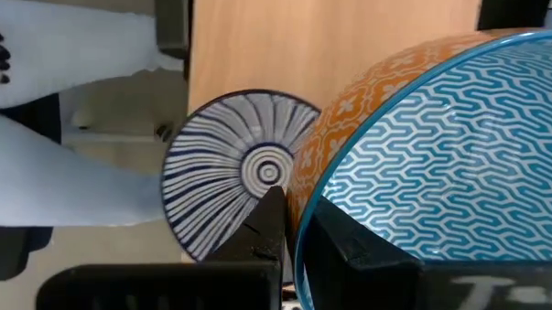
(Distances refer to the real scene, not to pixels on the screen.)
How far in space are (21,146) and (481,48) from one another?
25.40 inches

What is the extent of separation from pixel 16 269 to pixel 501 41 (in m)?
0.80

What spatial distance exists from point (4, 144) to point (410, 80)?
0.63 metres

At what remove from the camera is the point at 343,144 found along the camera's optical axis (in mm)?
78

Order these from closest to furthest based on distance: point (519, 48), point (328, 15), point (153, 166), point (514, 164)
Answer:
point (519, 48) < point (514, 164) < point (328, 15) < point (153, 166)

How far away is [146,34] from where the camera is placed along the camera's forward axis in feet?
2.08

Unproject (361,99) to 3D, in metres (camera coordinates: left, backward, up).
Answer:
(-0.024, -0.086, 0.016)

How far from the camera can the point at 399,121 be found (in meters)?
0.12

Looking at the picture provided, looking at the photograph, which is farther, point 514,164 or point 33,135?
point 33,135

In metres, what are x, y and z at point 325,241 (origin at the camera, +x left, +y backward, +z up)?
(-0.012, -0.071, -0.021)

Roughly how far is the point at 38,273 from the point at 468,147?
1568mm

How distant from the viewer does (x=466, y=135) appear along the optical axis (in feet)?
0.40

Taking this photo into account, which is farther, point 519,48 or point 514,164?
point 514,164

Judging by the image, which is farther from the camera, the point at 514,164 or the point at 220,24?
the point at 220,24

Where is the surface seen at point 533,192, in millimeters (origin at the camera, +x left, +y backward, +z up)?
(-108, -126, -16)

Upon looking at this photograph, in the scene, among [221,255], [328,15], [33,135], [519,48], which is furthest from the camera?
[33,135]

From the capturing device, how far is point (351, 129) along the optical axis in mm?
79

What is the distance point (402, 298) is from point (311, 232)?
0.137 ft

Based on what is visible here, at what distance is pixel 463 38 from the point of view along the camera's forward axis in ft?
0.28

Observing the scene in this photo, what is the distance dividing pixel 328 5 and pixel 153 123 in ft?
3.05

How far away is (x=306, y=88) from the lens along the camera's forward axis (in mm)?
217

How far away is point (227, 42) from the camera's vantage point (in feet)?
0.71

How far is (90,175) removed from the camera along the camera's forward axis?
57.9cm
